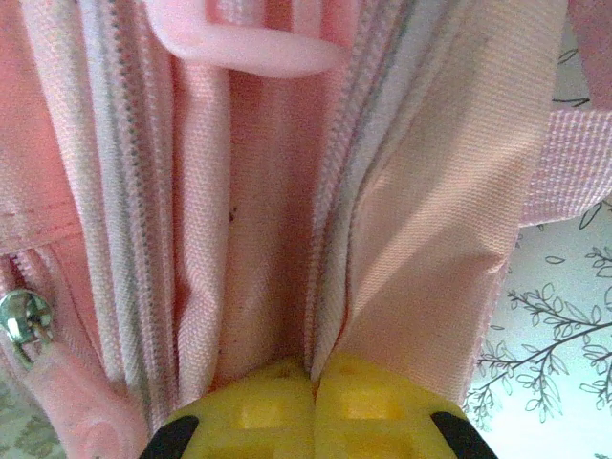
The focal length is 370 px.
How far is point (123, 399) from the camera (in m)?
0.085
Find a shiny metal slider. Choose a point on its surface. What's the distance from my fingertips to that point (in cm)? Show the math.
Where the fingertips would meet: pixel (313, 371), depth ≈ 9.3 cm
Shiny metal slider: pixel (24, 320), depth ≈ 8.9 cm
Forward = object depth − fingertip depth = 8.9 − 9.3 = -0.4 cm
Right of the fingertips ≈ -7.0 cm
Down from the fingertips ≈ -1.3 cm
Straight-line distance = √(forward² + right² + down²) = √((-0.4)² + (-7.0)² + (-1.3)²) = 7.1 cm
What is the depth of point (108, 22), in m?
0.058
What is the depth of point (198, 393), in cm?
7.8
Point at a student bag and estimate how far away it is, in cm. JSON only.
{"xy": [421, 220], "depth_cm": 8.4}
